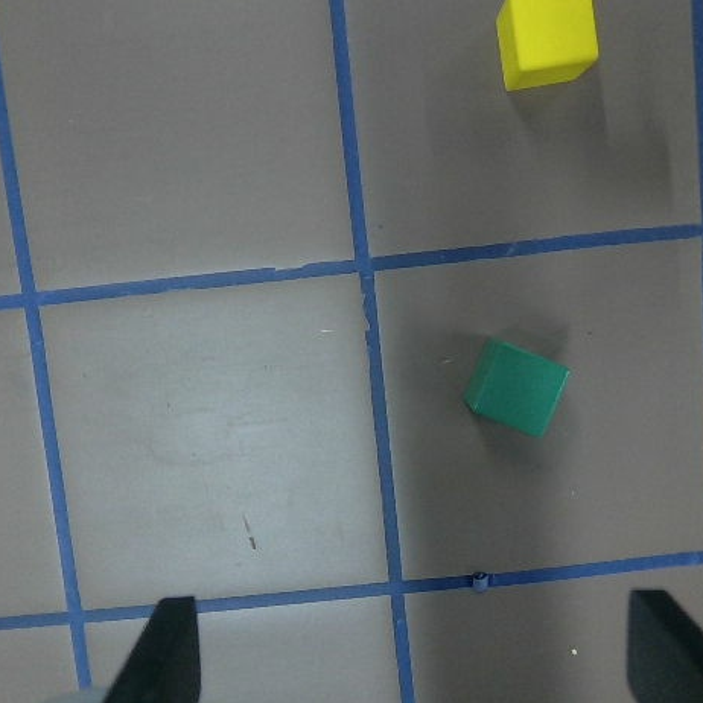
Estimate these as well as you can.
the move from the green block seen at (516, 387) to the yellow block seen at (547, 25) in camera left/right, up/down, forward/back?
1.4 cm right; 22.2 cm up; 2.1 cm back
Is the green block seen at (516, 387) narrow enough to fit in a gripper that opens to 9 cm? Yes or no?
yes
